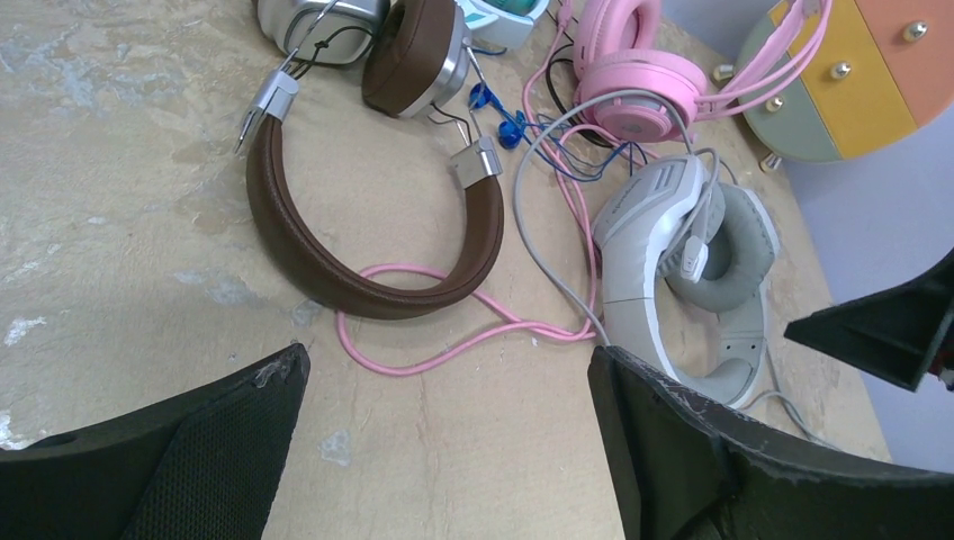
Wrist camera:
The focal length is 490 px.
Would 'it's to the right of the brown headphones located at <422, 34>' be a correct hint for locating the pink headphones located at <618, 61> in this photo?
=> Yes.
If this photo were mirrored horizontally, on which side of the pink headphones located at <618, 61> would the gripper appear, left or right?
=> Right.
